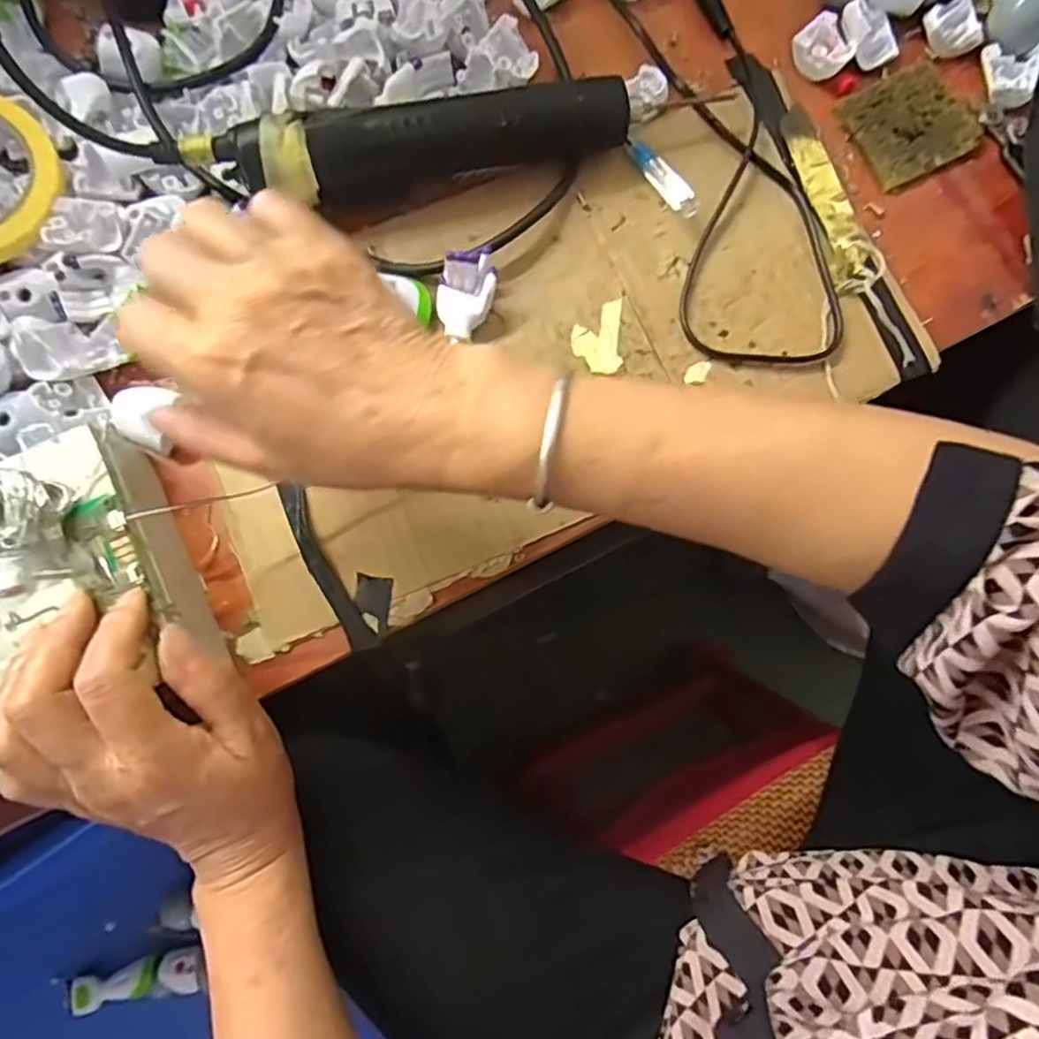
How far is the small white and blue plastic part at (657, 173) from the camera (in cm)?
36.9
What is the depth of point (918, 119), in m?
0.382
